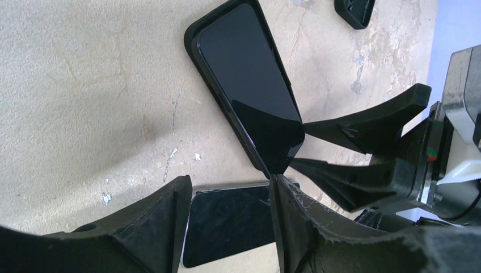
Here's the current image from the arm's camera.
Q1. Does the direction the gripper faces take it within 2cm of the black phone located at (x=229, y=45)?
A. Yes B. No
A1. B

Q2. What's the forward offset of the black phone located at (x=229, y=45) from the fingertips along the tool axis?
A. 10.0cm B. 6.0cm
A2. A

